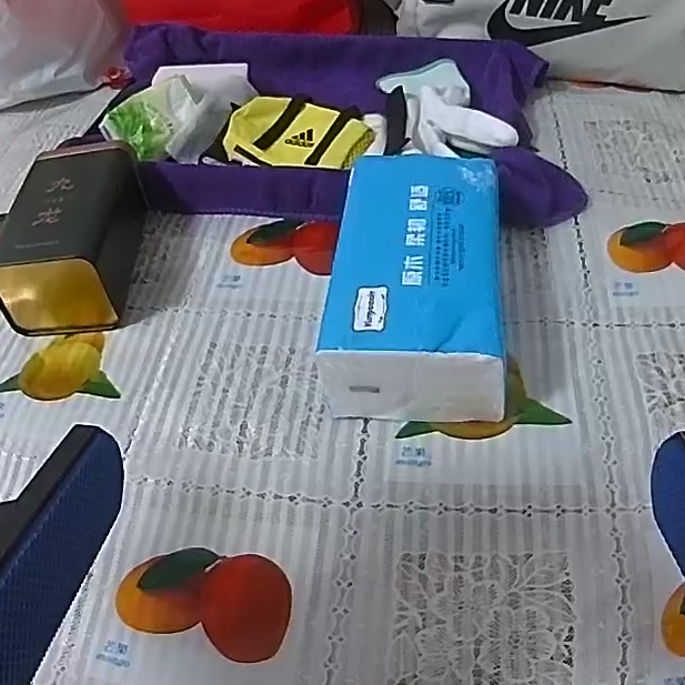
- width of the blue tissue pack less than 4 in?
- yes
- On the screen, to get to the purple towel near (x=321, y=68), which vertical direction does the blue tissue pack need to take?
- up
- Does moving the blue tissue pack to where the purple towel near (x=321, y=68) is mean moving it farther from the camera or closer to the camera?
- farther
